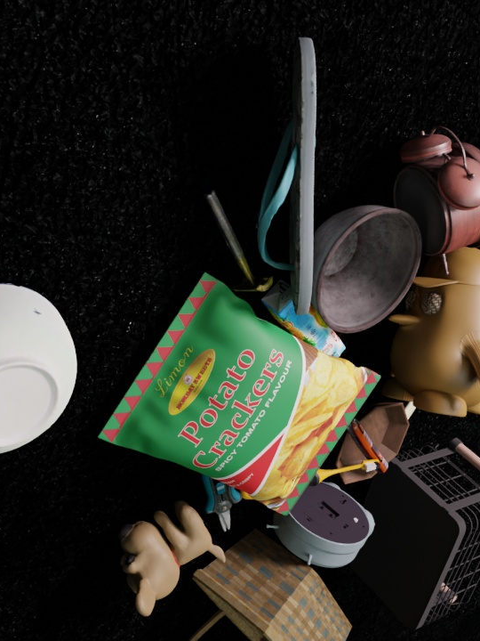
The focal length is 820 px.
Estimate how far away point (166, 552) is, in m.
0.86
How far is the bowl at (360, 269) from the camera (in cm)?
88.1
